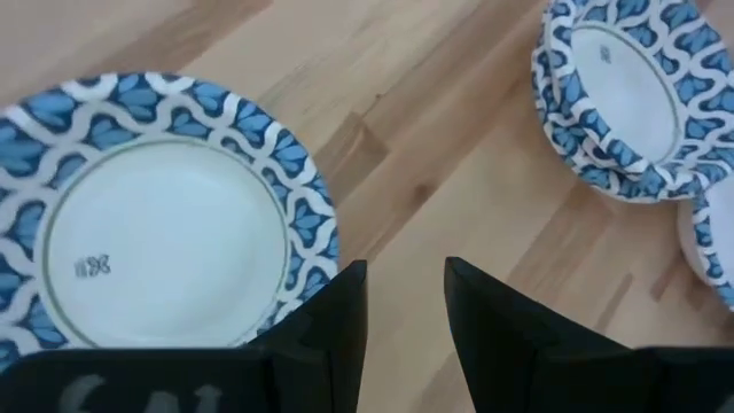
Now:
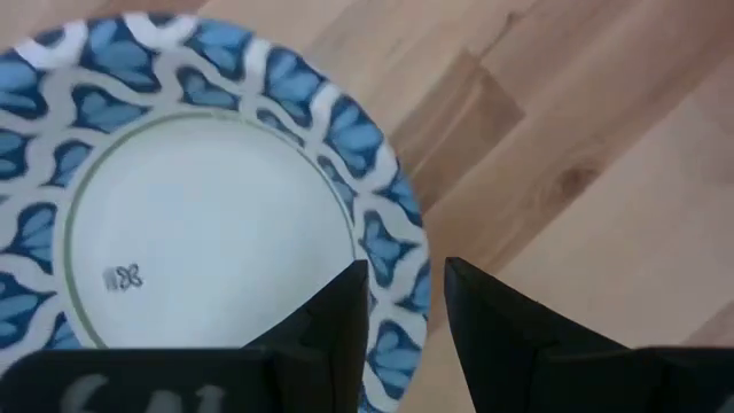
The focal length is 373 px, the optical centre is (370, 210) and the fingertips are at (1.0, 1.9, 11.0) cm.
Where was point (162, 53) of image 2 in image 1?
[167, 96]
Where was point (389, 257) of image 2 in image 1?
[312, 226]
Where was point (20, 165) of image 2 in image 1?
[33, 167]
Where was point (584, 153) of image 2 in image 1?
[426, 175]
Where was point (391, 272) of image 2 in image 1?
[314, 235]
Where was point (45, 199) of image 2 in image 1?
[40, 197]
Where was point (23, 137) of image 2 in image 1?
[44, 146]
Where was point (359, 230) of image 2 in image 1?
[290, 215]
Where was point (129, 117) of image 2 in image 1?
[122, 140]
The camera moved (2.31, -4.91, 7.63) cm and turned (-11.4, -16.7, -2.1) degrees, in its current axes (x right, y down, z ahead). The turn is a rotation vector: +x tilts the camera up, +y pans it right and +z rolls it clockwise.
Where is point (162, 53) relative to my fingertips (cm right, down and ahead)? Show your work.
Match in image 1: (167, 96)
Lens distortion: small
Without the rotation = (167, 96) rotated by (11.4, 16.7, 2.1) degrees = (287, 20)
Disparity in x = 287 − 162 = 125 px
Pixels from centre = 287 − 370 = -83 px
Depth = (focal length × move right − pixels from centre × move ahead) / disparity = (373 × 2.31 − (-83) × 7.63) / 125 = (861.63 − (-633.29)) / 125 = 1494.92 / 125 = 12.0 cm
Right of the camera = (x − centre x) × depth / focal length = (162 − 370) × 12.0 / 373 = -6.7 cm
Down from the camera = (y − centre y) × depth / focal length = (53 − 210) × 12.0 / 373 = -5.1 cm
From the fingertips = (right, down, depth) − fingertips = (-6.7, -5.1, 12.0) − (1.0, 1.9, 11.0) = (-7.7, -7.0, 1.0) cm
Would the fingertips close on that exact spot? no
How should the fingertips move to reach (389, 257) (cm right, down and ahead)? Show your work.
Match in image 1: (312, 226)
Lens distortion: small
Without the rotation = (312, 226) rotated by (11.4, 16.7, 2.1) degrees = (423, 151)
Disparity in y = 151 − 257 = -106 px
Pixels from centre = 151 − 210 = -59 px
Depth = (focal length × move down − pixels from centre × move ahead) / disparity = (373 × (-4.91) − (-59) × 7.63) / (-106) = (-1831.43 − (-450.17)) / (-106) = -1381.26 / (-106) = 13.0 cm
Right of the camera = (x − centre x) × depth / focal length = (389 − 370) × 13.0 / 373 = 0.7 cm
Down from the camera = (y − centre y) × depth / focal length = (257 − 210) × 13.0 / 373 = 1.6 cm
From the fingertips = (right, down, depth) − fingertips = (0.7, 1.6, 13.0) − (1.0, 1.9, 11.0) = (-0.3, -0.3, 2.0) cm
Would the fingertips close on that exact spot? no
